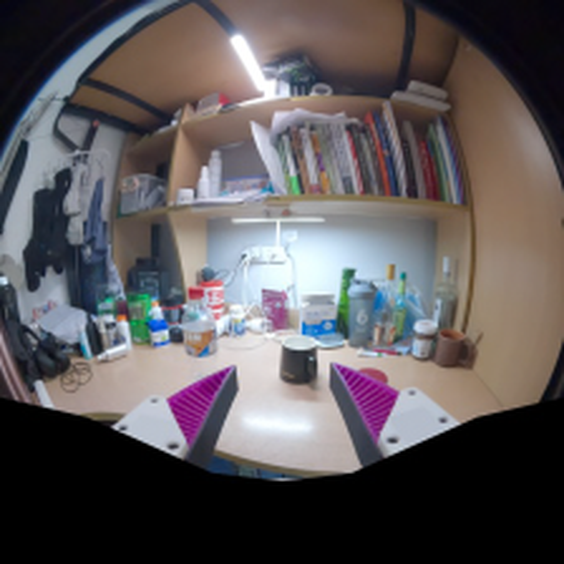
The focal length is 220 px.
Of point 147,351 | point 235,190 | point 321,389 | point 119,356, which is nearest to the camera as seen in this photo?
point 321,389

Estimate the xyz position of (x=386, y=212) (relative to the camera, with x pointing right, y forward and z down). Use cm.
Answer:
(37.2, 70.7, -24.5)

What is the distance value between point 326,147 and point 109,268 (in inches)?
39.21

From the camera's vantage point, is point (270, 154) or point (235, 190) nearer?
point (270, 154)

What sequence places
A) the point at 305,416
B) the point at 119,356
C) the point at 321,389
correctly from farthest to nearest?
the point at 119,356 > the point at 321,389 > the point at 305,416

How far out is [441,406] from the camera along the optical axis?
0.33m

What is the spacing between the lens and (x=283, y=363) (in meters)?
0.51

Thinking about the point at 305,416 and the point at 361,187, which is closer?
the point at 305,416

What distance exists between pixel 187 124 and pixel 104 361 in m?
0.88

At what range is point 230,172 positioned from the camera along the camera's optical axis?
3.216ft

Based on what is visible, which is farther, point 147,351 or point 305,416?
point 147,351

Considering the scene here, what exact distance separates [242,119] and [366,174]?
0.49 meters

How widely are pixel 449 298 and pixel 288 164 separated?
692 mm

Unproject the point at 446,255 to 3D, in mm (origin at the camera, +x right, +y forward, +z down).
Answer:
(621, 659, -95)

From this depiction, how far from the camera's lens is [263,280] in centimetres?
104.5

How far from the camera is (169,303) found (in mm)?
768

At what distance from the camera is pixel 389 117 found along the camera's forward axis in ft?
1.55

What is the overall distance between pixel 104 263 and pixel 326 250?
1001mm

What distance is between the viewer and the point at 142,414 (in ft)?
0.23

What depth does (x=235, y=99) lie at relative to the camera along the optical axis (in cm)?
73.1

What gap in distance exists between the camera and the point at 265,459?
0.856ft

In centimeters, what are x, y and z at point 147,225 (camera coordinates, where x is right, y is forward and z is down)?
(-73.3, 99.5, -29.8)

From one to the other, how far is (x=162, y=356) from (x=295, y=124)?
2.814 feet
